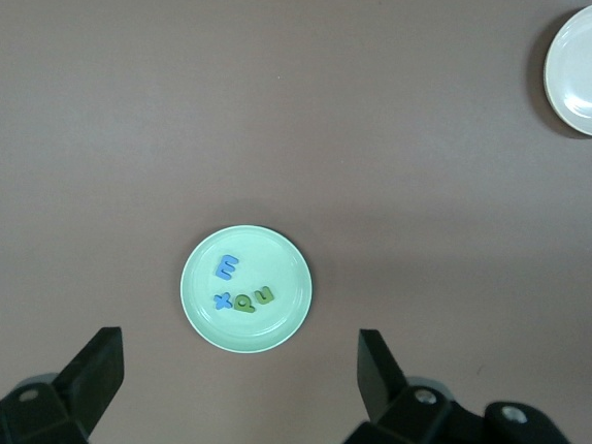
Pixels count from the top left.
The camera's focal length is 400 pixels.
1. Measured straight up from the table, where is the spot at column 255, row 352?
24 mm.
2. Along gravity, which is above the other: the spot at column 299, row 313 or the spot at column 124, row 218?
The spot at column 299, row 313.
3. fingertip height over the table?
459 mm.
